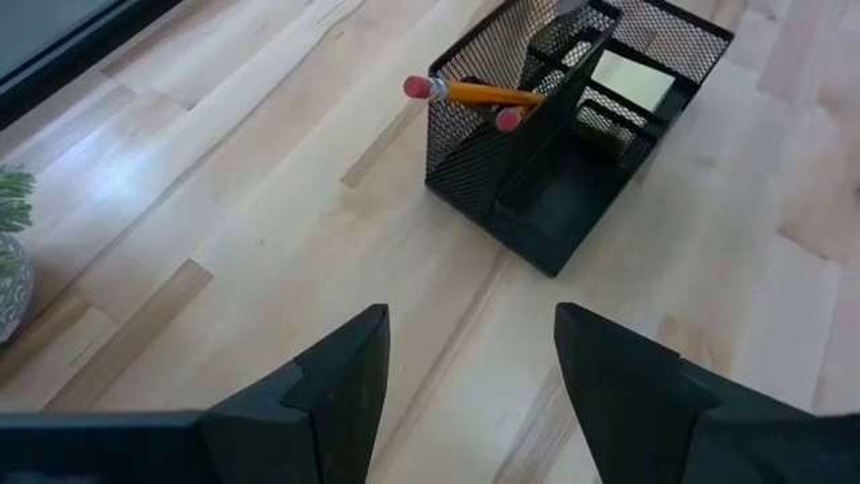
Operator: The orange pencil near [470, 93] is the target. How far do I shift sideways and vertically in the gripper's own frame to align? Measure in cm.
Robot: Move 0.8 cm to the right and 5.3 cm up.
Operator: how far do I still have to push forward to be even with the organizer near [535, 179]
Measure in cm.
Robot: About 19.5 cm along the axis.
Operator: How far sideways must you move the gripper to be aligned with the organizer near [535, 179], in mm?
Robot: Best guess: 58 mm to the right.
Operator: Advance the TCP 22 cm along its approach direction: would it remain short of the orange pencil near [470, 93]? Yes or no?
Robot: no
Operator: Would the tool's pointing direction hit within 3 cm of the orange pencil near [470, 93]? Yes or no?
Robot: no
